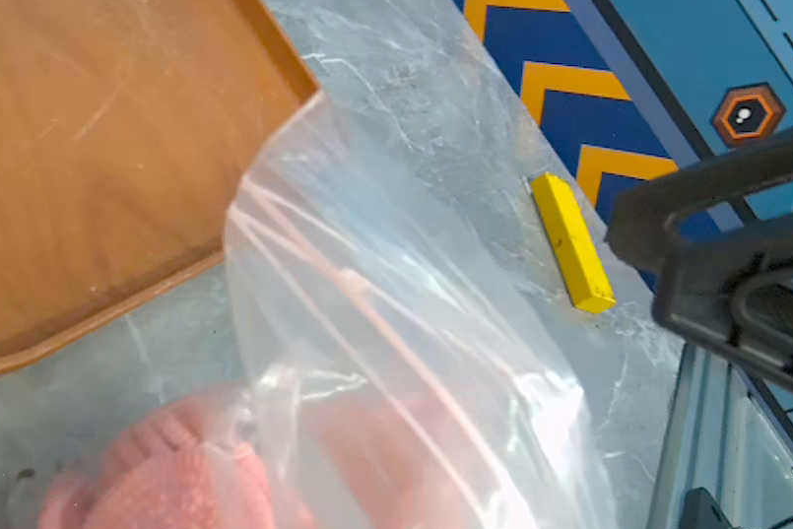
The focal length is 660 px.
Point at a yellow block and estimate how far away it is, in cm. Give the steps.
Pixel: (582, 272)
Opposite edges: (546, 174), (598, 311)
Span in the image = sqrt((598 - 546)**2 + (311 - 174)**2) = 147 px
Real span ~ 9.3 cm
Distance = focal length * real span / span in the image = 660 * 9.3 / 147 = 41.8 cm
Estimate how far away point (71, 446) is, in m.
0.178
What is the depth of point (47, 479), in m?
0.170
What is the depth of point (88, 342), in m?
0.193
